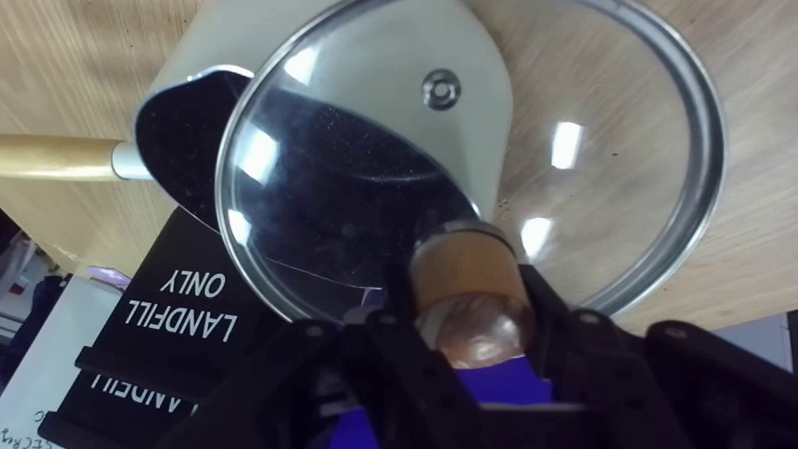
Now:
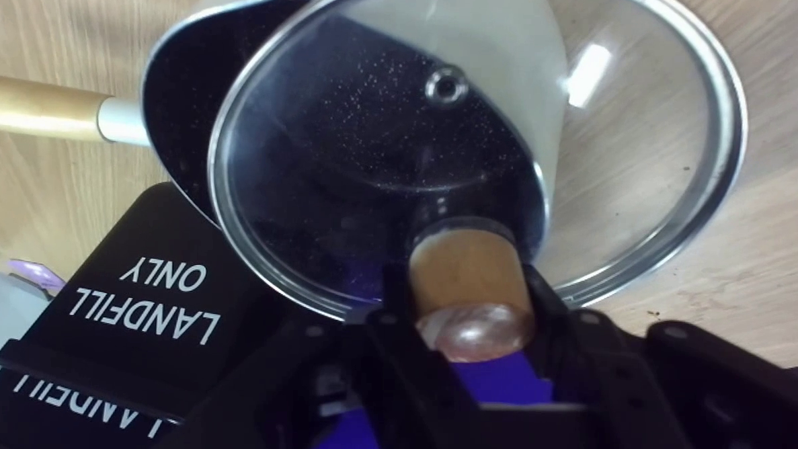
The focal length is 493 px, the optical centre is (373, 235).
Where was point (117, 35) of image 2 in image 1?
[126, 92]
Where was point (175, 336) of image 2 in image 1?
[204, 336]
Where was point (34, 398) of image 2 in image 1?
[106, 392]
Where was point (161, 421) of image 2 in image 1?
[197, 405]
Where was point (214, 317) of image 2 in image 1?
[233, 318]
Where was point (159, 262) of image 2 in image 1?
[189, 273]
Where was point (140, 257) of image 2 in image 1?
[174, 270]
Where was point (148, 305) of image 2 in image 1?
[183, 311]
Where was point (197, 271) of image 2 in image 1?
[218, 279]
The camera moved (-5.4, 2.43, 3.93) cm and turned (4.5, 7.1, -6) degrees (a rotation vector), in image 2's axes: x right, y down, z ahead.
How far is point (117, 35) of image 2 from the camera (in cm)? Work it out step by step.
In image 1: (126, 92)
Lens distortion: small
With the camera's turn undone = (126, 92) rotated by (-4.5, -7.1, 6) degrees = (67, 95)
Shift in y = 95 - 35 = 60 px
Pixels from centre = 95 - 235 = -140 px
Depth = (focal length × move down - pixels from centre × move ahead) / shift = (493 × 2.43 - (-140) × 3.93) / 60 = (1197.99 - (-550.2)) / 60 = 1748.19 / 60 = 29.1 cm
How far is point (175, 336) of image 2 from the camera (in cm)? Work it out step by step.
In image 1: (204, 336)
Lens distortion: small
With the camera's turn undone = (204, 336) rotated by (-4.5, -7.1, 6) degrees = (116, 361)
Shift in x = 116 - 175 = -59 px
Pixels from centre = 116 - 373 = -257 px
Depth = (focal length × move right - pixels from centre × move ahead) / shift = (493 × (-5.4) - (-257) × 3.93) / (-59) = (-2662.2 - (-1010.01)) / (-59) = -1652.19 / (-59) = 28.0 cm
